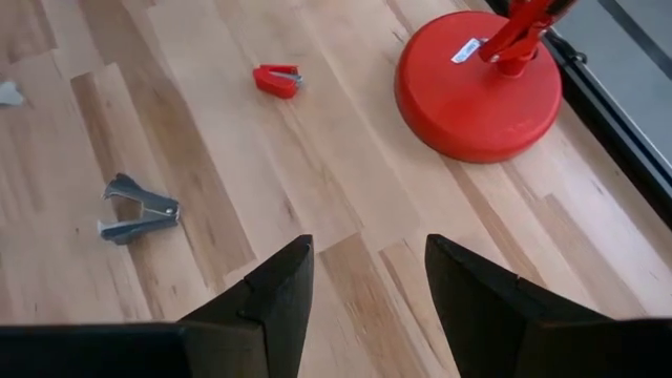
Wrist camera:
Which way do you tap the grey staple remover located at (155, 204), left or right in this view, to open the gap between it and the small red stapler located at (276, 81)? Left.
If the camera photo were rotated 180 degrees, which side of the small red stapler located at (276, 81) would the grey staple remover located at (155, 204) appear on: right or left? Right.
